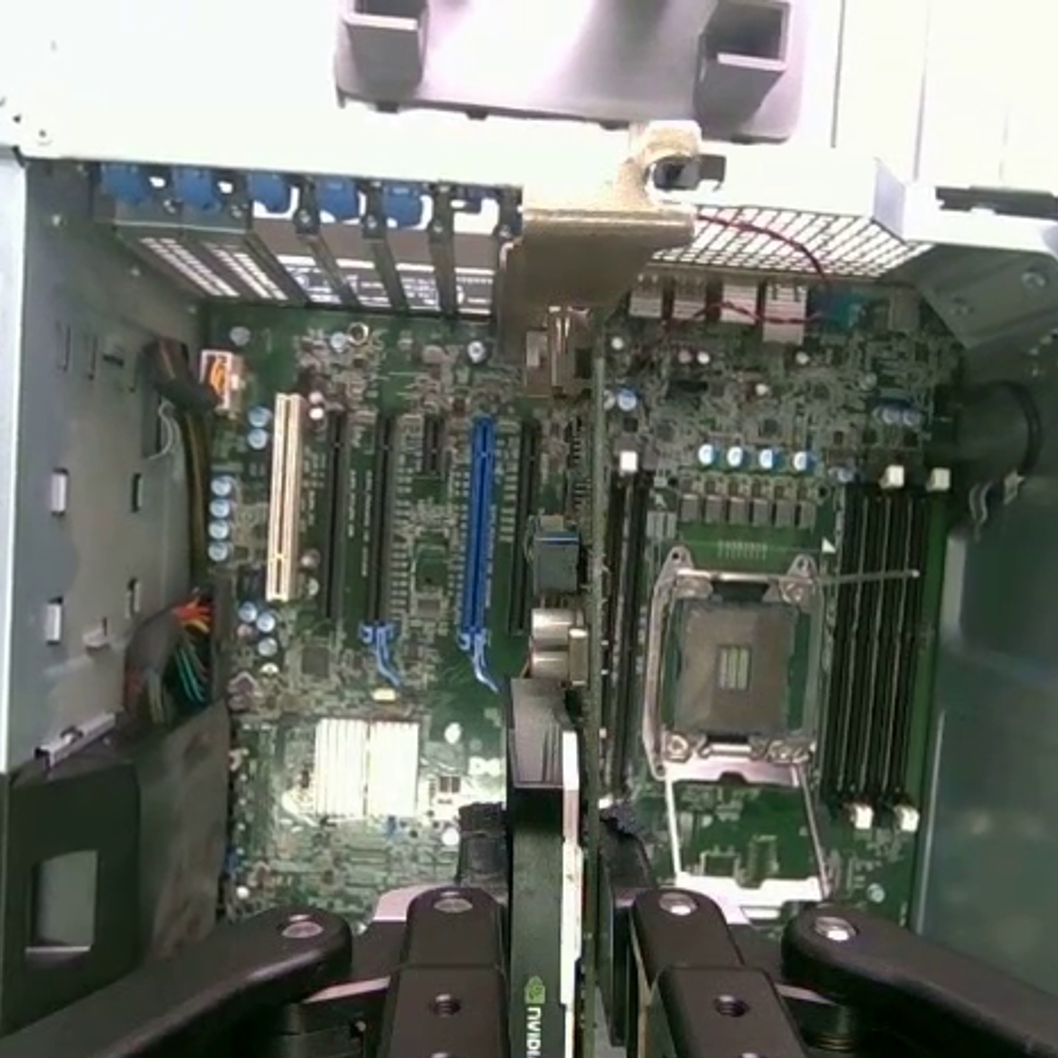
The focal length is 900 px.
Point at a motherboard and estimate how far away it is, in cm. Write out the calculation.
Location: (405, 523)
Opposite edges: (234, 598), (936, 606)
Span in pixels = √((936 - 234)² + (606 - 598)²) = 702 px
Actual span ≈ 30.6 cm
Distance from the camera = focal length · actual span / span in pixels = 900 · 30.6 / 702 = 39.2 cm
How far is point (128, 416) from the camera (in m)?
0.312
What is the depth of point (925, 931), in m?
0.393
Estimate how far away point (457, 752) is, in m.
0.389
